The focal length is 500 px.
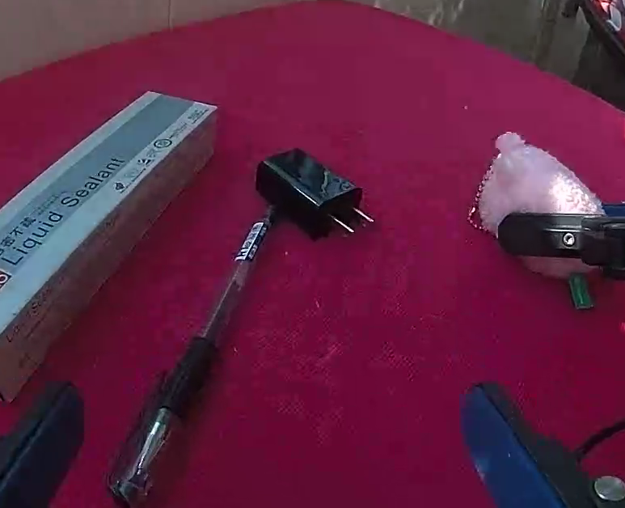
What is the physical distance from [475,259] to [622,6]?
106.1 centimetres

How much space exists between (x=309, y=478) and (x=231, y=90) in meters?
0.266

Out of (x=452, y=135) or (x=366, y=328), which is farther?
(x=452, y=135)

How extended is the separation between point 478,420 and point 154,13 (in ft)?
1.455

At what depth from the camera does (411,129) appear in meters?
0.321

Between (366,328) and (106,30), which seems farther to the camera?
(106,30)

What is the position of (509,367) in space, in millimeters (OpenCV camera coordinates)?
(79, 45, 184)

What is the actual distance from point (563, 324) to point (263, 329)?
0.135 m

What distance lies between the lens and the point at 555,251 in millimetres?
195

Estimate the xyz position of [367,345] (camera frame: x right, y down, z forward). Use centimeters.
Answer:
(2.1, 3.4, 18.3)

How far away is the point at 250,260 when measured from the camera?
0.660ft

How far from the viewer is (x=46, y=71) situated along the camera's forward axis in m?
0.323

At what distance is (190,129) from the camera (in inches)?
8.81

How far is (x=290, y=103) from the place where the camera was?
0.324 m

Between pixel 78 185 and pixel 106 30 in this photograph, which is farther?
pixel 106 30

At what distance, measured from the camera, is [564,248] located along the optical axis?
0.189 meters

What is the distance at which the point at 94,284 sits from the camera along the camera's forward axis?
0.176 meters
